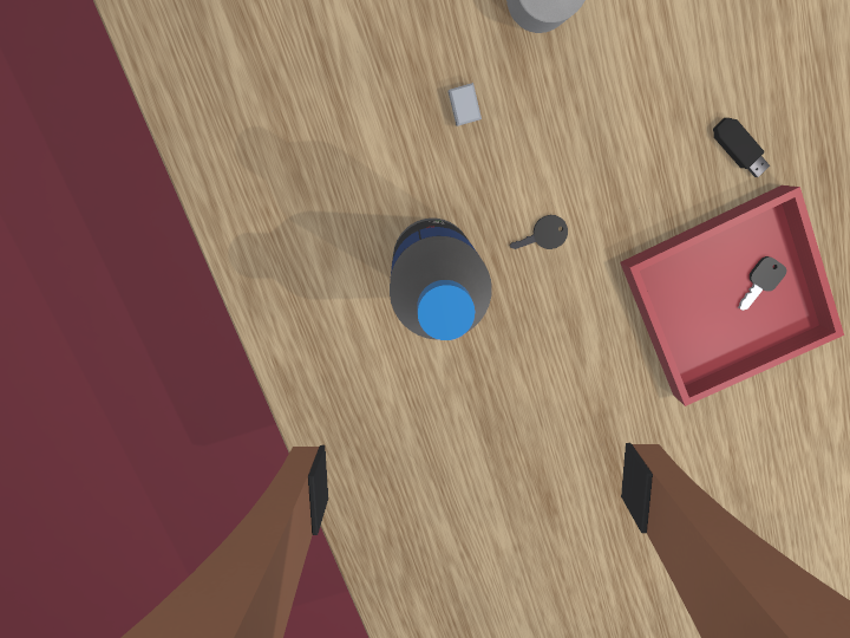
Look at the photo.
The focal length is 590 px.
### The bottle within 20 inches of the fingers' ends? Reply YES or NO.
YES

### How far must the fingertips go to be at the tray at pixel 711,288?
16 inches

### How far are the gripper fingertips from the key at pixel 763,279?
17 inches

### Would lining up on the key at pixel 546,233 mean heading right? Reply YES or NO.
YES

